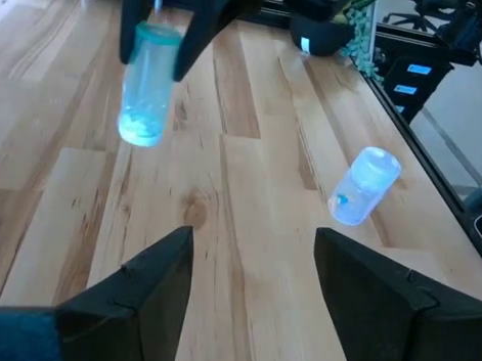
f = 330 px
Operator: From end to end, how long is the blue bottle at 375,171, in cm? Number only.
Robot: 6.7
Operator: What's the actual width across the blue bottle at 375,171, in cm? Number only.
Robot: 3.2
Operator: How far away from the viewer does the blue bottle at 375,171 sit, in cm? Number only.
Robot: 23.7
